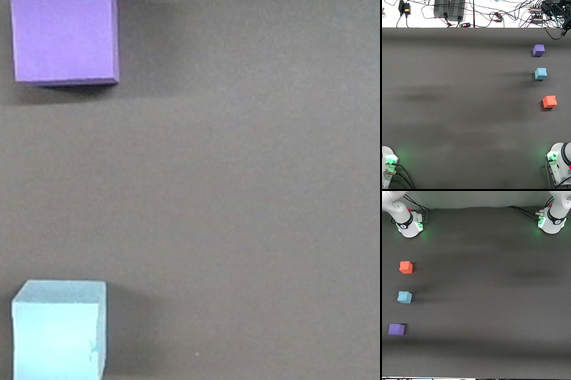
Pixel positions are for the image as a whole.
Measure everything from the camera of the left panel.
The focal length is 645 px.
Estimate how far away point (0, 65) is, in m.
0.45
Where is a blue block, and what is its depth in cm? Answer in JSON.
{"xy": [60, 334], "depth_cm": 42.5}
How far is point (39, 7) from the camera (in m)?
0.38
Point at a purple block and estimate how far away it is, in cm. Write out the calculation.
Pixel: (63, 27)
Edges: (12, 33), (119, 28)
Size in the image = √((119 − 12)² + (33 − 28)²) = 107 px
True size ≈ 6.4 cm
Depth = focal length × true size / size in the image = 645 × 6.4 / 107 = 38.6 cm
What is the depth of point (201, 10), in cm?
43.2
